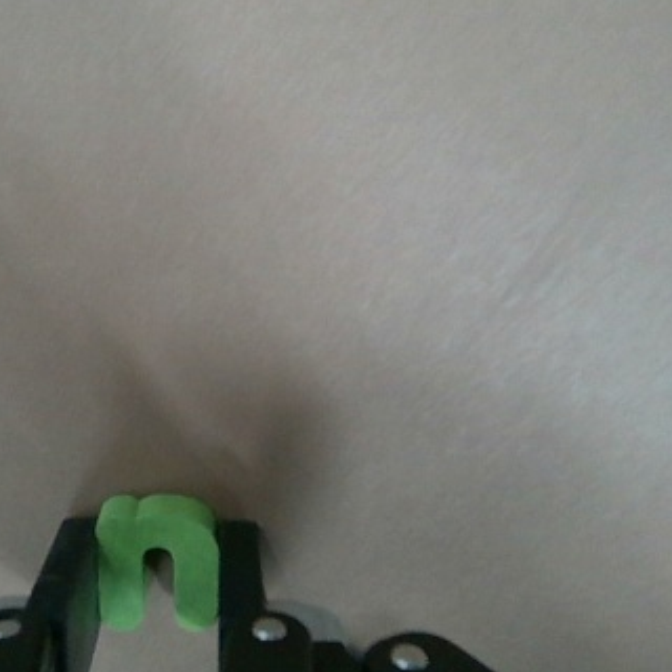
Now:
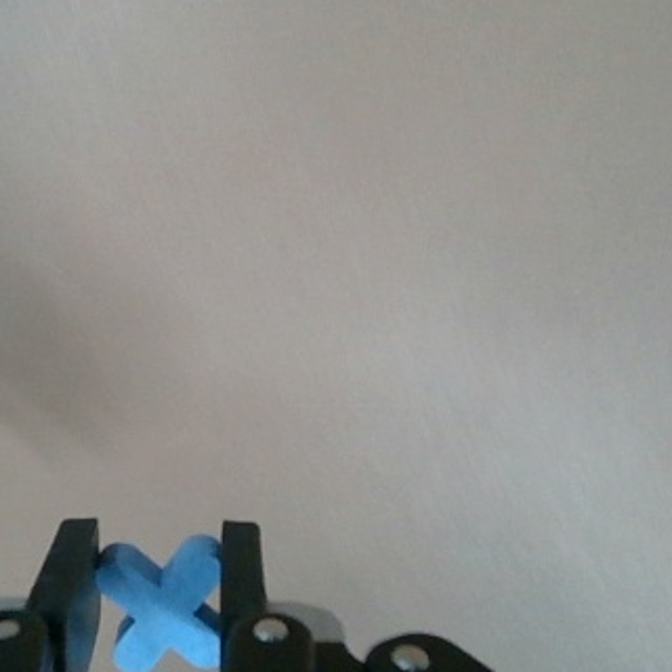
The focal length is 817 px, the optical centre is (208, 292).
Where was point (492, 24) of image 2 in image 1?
out of view
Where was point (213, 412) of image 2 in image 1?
out of view
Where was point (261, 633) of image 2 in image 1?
on the gripper
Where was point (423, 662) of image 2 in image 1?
on the gripper
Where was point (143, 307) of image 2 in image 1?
out of view
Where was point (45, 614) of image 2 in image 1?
on the gripper
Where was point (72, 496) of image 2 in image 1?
out of view
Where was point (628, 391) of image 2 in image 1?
out of view
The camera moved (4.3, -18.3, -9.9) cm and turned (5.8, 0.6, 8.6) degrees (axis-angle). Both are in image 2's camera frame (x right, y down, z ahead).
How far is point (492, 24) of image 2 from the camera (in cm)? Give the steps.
Match in image 1: out of view, so can't triangulate
Depth by eye: about 22.5 cm
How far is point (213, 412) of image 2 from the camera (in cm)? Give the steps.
Match in image 1: out of view, so can't triangulate
Depth by eye: about 23.2 cm
